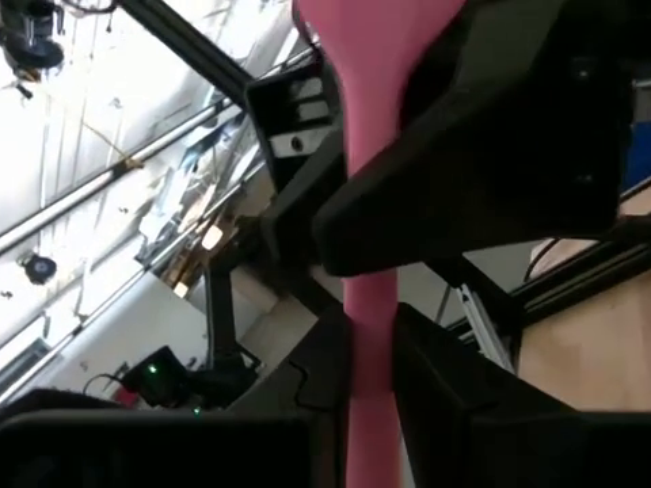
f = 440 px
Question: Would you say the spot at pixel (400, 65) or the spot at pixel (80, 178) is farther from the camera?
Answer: the spot at pixel (80, 178)

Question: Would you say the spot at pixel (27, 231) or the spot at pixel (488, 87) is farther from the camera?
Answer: the spot at pixel (27, 231)

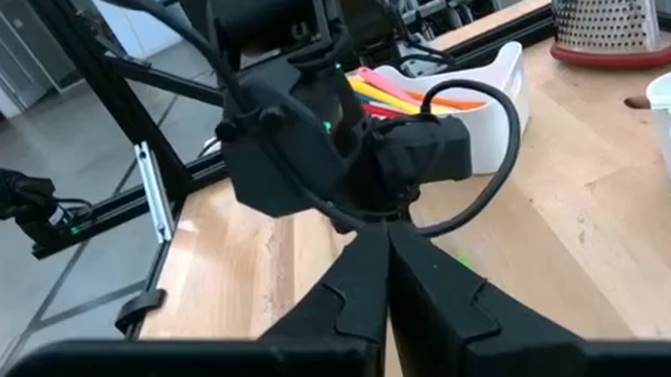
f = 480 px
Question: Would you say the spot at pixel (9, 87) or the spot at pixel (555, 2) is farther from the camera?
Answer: the spot at pixel (9, 87)

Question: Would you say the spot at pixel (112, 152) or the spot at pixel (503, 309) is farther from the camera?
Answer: the spot at pixel (112, 152)

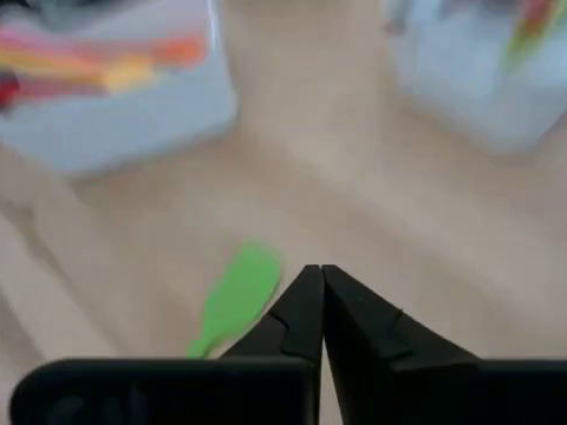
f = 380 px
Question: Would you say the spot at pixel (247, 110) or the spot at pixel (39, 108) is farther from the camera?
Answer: the spot at pixel (247, 110)

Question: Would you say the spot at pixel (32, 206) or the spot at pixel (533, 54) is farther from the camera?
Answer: the spot at pixel (32, 206)

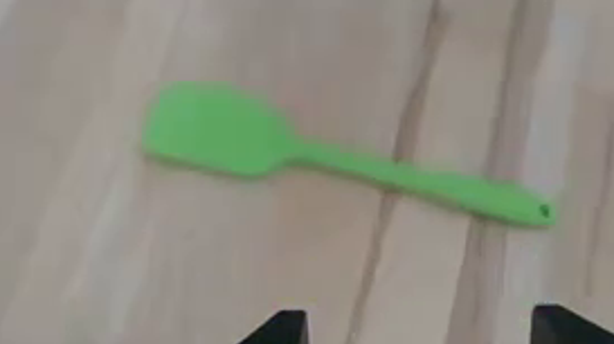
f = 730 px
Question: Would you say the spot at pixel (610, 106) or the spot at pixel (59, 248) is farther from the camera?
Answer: the spot at pixel (610, 106)

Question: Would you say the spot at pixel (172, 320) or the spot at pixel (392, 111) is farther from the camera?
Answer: the spot at pixel (392, 111)

